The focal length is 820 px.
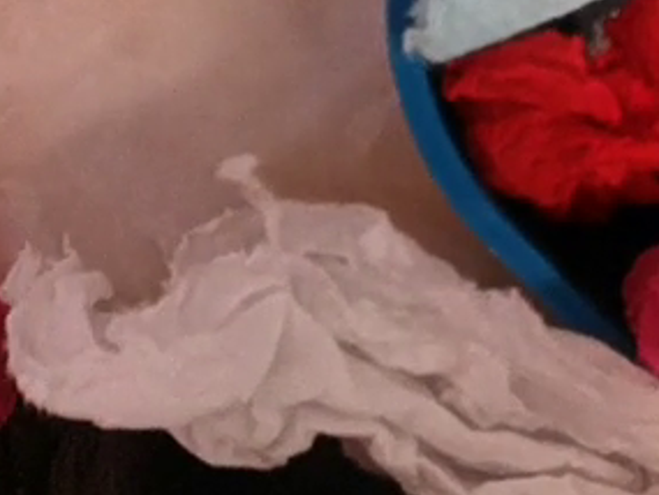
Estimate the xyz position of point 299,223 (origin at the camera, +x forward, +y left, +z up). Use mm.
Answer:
(69, 3, 2)

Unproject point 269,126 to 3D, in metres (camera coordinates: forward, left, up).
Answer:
(0.096, 0.007, 0.014)

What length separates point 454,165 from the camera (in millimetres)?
69

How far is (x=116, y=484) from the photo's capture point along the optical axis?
75mm

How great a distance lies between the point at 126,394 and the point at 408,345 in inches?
0.89

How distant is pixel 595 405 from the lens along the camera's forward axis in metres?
0.061

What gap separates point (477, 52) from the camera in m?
0.063

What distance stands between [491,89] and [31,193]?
65 millimetres

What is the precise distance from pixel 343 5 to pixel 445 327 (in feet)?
0.150

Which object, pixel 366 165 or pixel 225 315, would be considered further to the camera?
pixel 366 165

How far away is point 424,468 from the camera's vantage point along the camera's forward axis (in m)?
0.064

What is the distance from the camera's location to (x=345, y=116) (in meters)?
0.095

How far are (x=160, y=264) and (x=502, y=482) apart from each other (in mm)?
54

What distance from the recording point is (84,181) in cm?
10.0

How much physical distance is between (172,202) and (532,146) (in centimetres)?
5.0

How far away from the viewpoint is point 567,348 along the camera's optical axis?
2.50 inches

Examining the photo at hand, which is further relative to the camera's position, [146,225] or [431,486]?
[146,225]

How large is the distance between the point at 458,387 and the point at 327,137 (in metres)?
0.041

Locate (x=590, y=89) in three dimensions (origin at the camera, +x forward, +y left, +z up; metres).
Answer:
(0.060, -0.020, 0.012)

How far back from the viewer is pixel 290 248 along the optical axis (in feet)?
0.221
